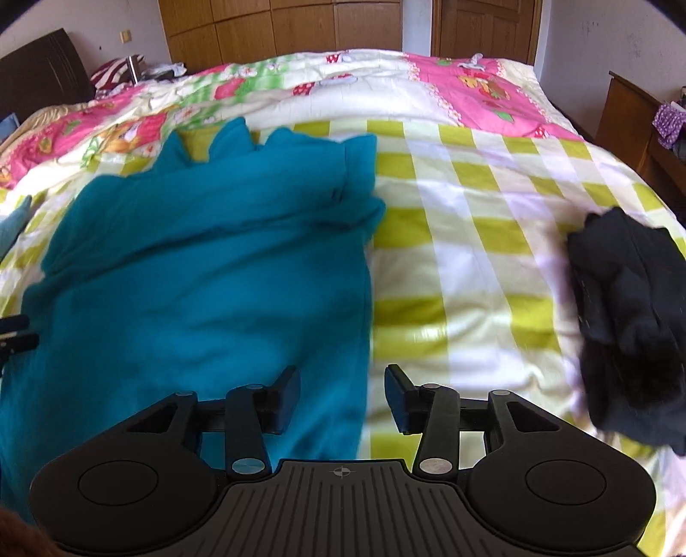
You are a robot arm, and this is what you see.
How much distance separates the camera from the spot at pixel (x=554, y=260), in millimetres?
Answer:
Estimated at 272 mm.
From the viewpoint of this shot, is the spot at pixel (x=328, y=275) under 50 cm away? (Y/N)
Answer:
Y.
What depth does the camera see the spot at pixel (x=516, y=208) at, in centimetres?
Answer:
Somewhere near 32.3 cm.
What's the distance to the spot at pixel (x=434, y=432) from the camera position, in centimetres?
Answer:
6.9 cm or so.
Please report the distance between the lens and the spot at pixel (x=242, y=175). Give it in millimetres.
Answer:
I'd say 339 mm.
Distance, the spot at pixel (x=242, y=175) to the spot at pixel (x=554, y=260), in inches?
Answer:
That's roughly 13.9 in.
